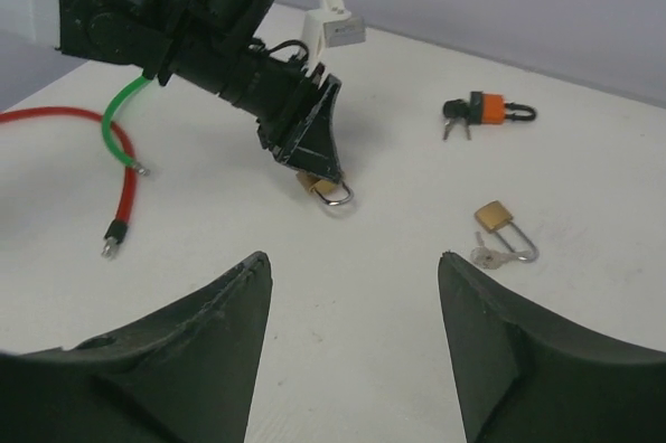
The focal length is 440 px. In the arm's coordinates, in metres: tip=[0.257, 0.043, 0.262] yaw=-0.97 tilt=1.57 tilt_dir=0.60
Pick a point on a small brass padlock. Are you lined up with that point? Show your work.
Small brass padlock: at (494, 216)
Spot straight below the gripper: (400, 432)
Gap right in the picture ≈ 0.108 m
Gap up in the picture ≈ 0.195 m
Picture right, in the arm's axes = (cos(yaw), sin(yaw)) = (cos(-0.97), sin(-0.97)) = (0.565, -0.825)
Picture up, in the arm's axes = (-sin(yaw), cos(yaw)) = (0.825, 0.565)
Move = gap right × picture right + gap up × picture up = 0.108 × (0.565, -0.825) + 0.195 × (0.825, 0.565) = (0.222, 0.021) m
New position = tip + move = (0.257, 0.043) + (0.222, 0.021) = (0.479, 0.064) m
Length of the move = √(0.222² + 0.021²) = 0.223 m
Lined up (within 0.02 m)? 0.223 ≥ 0.02, so no
